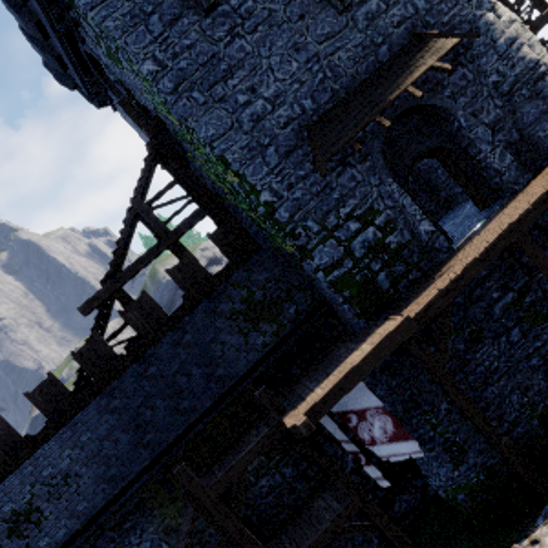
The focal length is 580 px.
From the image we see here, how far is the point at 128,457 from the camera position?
17830 millimetres

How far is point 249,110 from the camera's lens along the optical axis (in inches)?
705

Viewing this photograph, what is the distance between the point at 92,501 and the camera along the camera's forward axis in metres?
17.5

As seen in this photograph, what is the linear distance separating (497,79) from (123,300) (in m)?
13.9

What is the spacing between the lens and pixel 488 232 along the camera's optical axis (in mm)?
16329

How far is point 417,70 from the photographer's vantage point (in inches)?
705

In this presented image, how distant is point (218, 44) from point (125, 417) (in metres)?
11.5

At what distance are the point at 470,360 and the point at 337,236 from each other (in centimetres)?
543

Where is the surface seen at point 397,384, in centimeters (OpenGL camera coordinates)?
(359, -329, -1660)

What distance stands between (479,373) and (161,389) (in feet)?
32.1

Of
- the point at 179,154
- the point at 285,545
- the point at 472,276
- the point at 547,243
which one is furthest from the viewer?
the point at 179,154

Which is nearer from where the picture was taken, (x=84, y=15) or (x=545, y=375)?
(x=545, y=375)

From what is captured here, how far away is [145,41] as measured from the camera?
17814 mm

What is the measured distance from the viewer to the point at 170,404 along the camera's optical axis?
18297 mm

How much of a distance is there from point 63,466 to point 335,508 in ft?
27.5

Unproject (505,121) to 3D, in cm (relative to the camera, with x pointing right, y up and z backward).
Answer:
(720, 459, -1861)

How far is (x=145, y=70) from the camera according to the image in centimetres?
1781

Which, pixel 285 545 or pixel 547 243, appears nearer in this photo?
pixel 285 545

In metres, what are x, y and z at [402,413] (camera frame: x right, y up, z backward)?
(3.76, -4.15, -16.55)

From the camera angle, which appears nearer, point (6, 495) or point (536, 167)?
point (6, 495)

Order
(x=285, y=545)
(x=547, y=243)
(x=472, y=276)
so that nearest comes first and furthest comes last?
(x=472, y=276) → (x=285, y=545) → (x=547, y=243)

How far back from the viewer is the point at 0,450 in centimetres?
1823

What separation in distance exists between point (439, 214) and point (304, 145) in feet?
35.5
